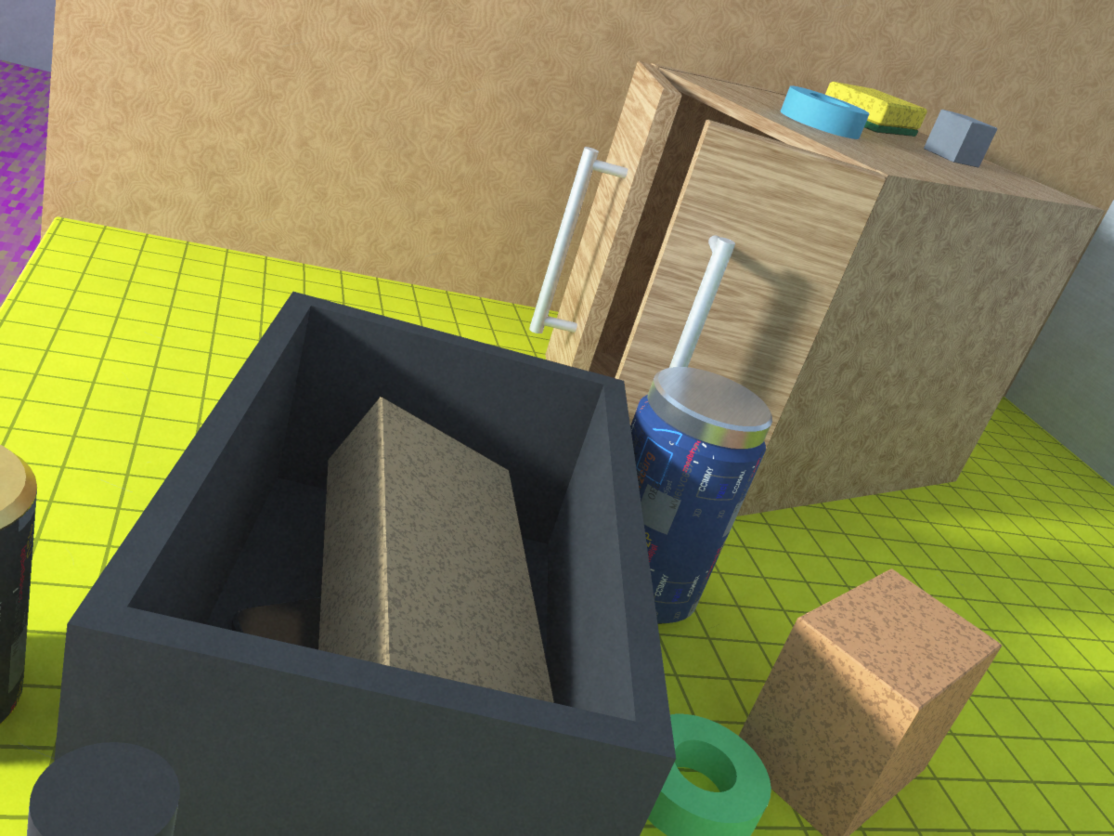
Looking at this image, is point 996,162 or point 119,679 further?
point 996,162

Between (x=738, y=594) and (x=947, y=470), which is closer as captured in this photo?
(x=738, y=594)

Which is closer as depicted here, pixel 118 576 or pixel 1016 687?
pixel 118 576

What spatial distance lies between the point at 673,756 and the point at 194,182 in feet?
2.370

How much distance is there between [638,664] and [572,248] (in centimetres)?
66.5

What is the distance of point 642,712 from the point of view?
0.354 metres

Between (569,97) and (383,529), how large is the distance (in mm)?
580

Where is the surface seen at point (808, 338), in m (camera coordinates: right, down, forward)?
(0.168, -0.053, 0.678)

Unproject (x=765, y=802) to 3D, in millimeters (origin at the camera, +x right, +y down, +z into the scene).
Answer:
(98, 181, 477)

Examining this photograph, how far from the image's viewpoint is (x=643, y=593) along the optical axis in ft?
1.372

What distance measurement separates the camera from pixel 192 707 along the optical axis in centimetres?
32.9

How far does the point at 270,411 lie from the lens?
1.720 ft

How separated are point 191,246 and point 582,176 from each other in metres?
0.378

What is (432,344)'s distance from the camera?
22.88 inches

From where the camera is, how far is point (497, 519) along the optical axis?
53.2 centimetres

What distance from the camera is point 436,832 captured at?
355 mm

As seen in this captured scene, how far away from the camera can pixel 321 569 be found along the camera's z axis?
0.557 m
